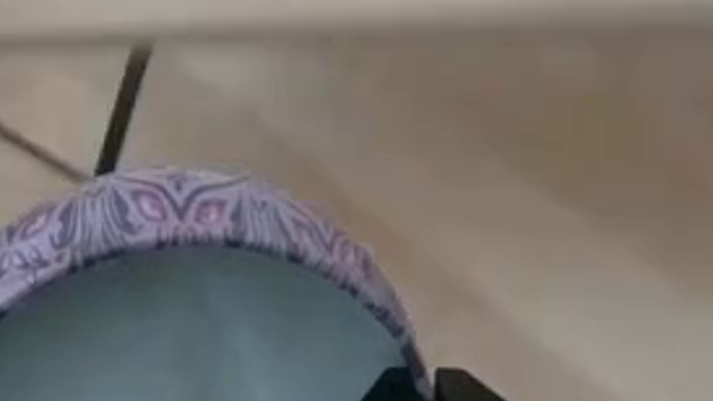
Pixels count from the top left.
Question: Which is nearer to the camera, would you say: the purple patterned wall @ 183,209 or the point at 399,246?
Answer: the purple patterned wall @ 183,209

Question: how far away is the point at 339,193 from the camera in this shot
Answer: ~386 mm

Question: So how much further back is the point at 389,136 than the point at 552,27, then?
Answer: ~178 mm

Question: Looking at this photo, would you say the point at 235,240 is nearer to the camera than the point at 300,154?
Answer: yep

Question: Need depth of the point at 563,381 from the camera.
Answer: ~315 mm

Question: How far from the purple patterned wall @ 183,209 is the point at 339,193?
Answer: ~285 mm

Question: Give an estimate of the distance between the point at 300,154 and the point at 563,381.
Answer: ~163 mm

